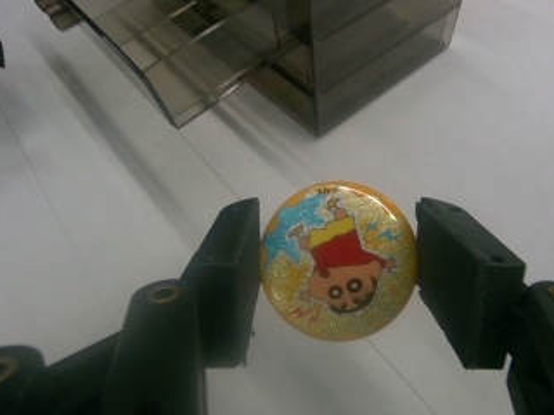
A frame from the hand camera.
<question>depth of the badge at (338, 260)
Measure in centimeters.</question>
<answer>~8.3 centimeters.</answer>
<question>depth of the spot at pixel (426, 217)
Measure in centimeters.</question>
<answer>~8.4 centimeters.</answer>
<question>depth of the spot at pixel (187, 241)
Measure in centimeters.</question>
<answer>~21.6 centimeters.</answer>
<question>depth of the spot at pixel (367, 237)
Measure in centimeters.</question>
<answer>~8.4 centimeters.</answer>
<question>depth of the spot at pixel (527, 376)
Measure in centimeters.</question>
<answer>~6.1 centimeters.</answer>
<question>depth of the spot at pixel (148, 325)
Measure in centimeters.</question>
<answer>~6.0 centimeters.</answer>
